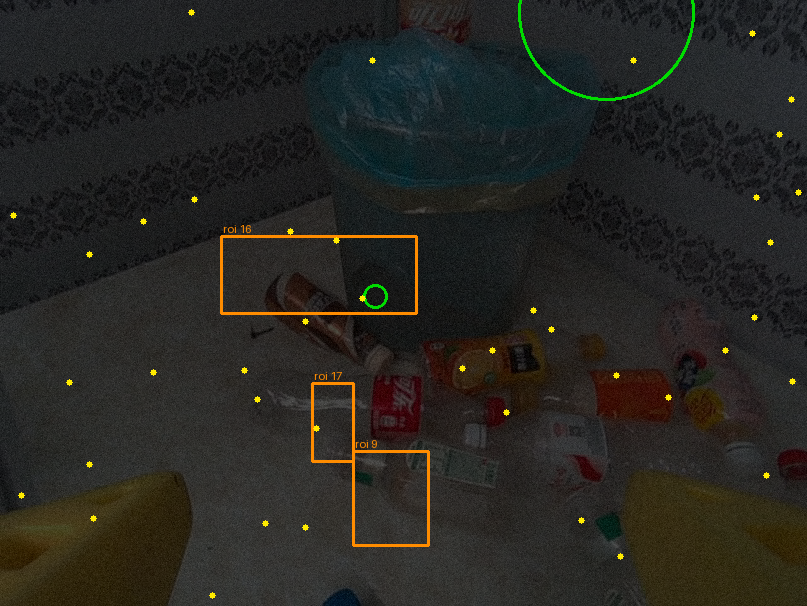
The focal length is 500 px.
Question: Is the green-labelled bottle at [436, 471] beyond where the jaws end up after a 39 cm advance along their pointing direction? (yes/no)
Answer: no

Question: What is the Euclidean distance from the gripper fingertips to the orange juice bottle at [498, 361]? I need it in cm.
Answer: about 42.4 cm

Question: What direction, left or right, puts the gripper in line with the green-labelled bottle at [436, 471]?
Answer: right

